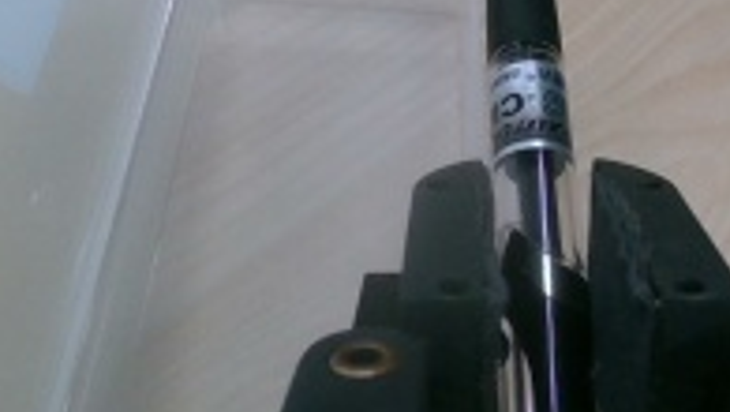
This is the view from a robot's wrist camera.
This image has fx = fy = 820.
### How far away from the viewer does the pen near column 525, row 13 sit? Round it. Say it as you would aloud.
Eleven centimetres

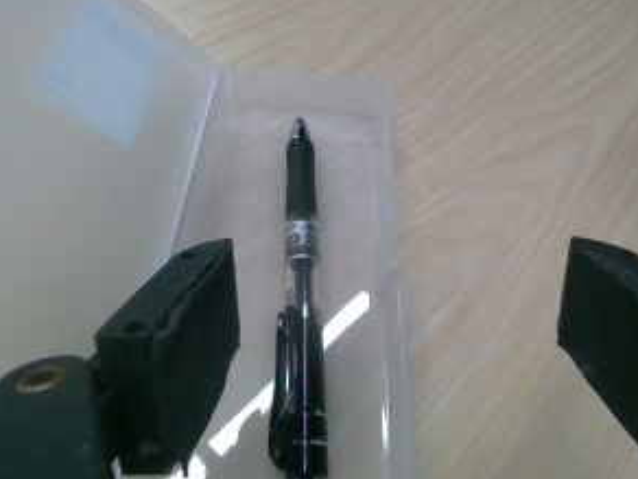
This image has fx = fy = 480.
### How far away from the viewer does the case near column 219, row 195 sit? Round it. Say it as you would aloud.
Nineteen centimetres

